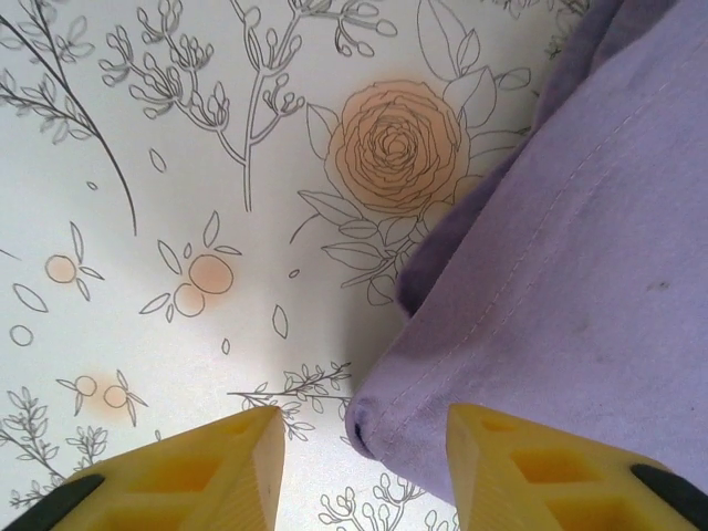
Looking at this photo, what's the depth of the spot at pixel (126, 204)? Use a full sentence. From the viewpoint of this photo, the spot at pixel (126, 204) is 0.122 m away.
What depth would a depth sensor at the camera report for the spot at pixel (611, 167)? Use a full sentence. Along the camera's viewing axis, the spot at pixel (611, 167) is 0.119 m out.
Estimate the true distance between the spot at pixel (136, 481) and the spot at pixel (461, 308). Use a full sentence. A straight line from the spot at pixel (136, 481) to the spot at pixel (461, 308) would be 0.086 m long.
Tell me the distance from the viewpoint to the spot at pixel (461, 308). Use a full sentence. Measured from the camera, the spot at pixel (461, 308) is 0.119 m away.
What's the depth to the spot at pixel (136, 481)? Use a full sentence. The scene depth at the spot at pixel (136, 481) is 0.063 m.
